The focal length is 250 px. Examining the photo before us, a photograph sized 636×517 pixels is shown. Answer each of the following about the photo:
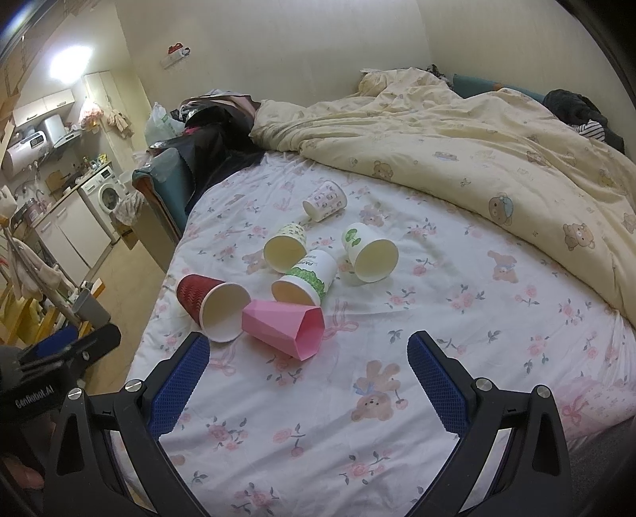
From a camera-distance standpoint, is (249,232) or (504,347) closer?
(504,347)

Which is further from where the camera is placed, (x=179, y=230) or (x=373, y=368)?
(x=179, y=230)

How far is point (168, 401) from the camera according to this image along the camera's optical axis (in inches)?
2.72

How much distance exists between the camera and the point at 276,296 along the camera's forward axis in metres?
0.330

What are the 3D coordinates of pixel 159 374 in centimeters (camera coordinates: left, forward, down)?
(5.7, 7.4, 4.2)

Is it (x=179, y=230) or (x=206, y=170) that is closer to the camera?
(x=179, y=230)

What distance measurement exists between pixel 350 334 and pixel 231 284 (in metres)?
0.169

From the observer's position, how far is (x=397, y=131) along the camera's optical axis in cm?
63.9

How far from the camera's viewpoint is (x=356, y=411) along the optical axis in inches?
8.76

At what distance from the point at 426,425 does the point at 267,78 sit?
1775mm

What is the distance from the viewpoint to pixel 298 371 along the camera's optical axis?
0.279 metres

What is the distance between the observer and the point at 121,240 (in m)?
2.100

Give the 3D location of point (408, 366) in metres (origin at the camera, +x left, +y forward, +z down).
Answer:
(-0.115, 0.247, 0.116)

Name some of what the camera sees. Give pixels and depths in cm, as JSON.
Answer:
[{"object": "red cup", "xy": [212, 304], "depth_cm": 31.0}, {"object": "green-banded cup", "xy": [306, 280], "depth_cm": 30.6}]

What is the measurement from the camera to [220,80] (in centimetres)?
121.6

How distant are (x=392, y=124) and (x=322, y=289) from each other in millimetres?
667

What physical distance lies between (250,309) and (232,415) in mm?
139

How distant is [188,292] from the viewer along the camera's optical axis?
1.097 ft
